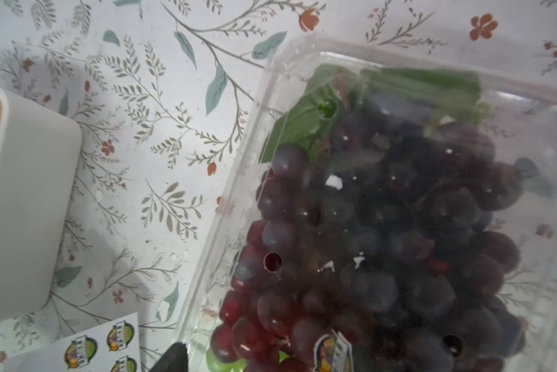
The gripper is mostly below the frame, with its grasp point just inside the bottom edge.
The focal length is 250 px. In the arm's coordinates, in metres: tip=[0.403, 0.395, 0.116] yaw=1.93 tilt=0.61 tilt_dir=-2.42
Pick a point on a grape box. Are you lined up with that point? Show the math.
Grape box: at (413, 231)
Where the gripper would land if it went straight down: (280, 335)
Offset right in the image ≈ 0.057 m
Offset up in the image ≈ 0.046 m
Image right, in the arm's axes = (cos(yaw), sin(yaw)) = (cos(1.93), sin(1.93)) = (-0.352, 0.936)
Image up, in the arm's axes = (-sin(yaw), cos(yaw)) = (-0.936, -0.352)
Move = offset right × image right + offset up × image up = 0.057 × (-0.352, 0.936) + 0.046 × (-0.936, -0.352) = (-0.063, 0.037) m
New position = tip + move = (0.403, 0.395) + (-0.063, 0.037) = (0.340, 0.432) m
Length of the move = √((-0.063)² + 0.037²) = 0.073 m
Lined up (within 0.02 m)? 0.073 ≥ 0.02, so no
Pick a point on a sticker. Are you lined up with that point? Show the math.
Sticker: at (333, 363)
Where the gripper would land if it went straight down: (280, 335)
Offset right in the image ≈ 0.024 m
Offset up in the image ≈ -0.006 m
Image right, in the arm's axes = (cos(yaw), sin(yaw)) = (cos(1.93), sin(1.93)) = (-0.352, 0.936)
Image up, in the arm's axes = (-sin(yaw), cos(yaw)) = (-0.936, -0.352)
Move = offset right × image right + offset up × image up = 0.024 × (-0.352, 0.936) + (-0.006) × (-0.936, -0.352) = (-0.003, 0.025) m
New position = tip + move = (0.403, 0.395) + (-0.003, 0.025) = (0.400, 0.420) m
Length of the move = √((-0.003)² + 0.025²) = 0.025 m
Lined up (within 0.02 m)? 0.025 ≥ 0.02, so no
